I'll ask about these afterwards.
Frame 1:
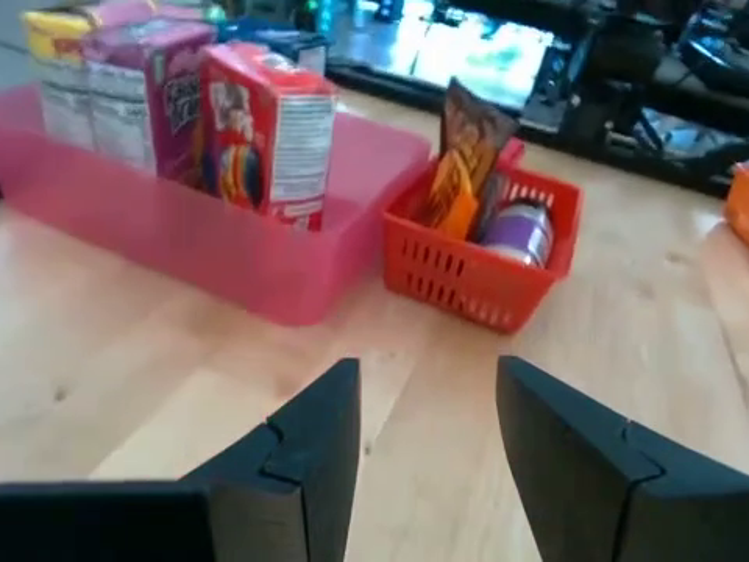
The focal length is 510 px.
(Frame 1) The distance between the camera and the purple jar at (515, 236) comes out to 32 centimetres.
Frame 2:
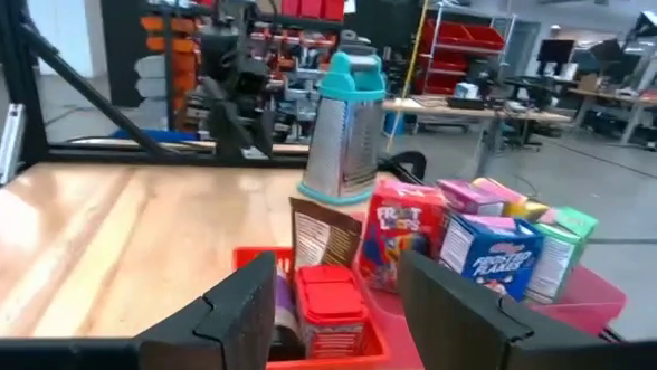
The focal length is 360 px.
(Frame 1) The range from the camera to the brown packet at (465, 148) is 28 centimetres.
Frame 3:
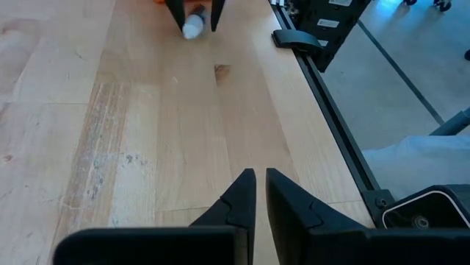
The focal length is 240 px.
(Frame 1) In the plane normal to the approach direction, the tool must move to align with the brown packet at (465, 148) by 4 centimetres right and 3 centimetres up.
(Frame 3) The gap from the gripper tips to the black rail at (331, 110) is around 14 centimetres.
